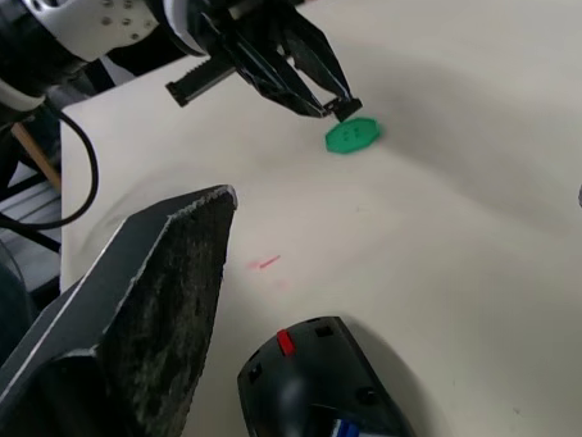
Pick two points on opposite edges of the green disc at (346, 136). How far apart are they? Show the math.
Actual span ≈ 4.7 cm
Opposite edges: (325, 144), (379, 126)
Apparent span = √((379 − 325)² + (144 − 126)²) = 57 px
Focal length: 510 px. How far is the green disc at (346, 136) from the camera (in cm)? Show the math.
Depth = focal length × actual span ÷ apparent span = 510 × 4.7 ÷ 57 = 42.1 cm
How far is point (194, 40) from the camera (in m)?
0.270
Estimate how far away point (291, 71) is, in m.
0.238
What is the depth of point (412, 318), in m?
0.255
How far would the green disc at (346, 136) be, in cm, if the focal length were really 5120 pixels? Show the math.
Depth = focal length × actual span ÷ apparent span = 5120 × 4.7 ÷ 57 = 422.2 cm
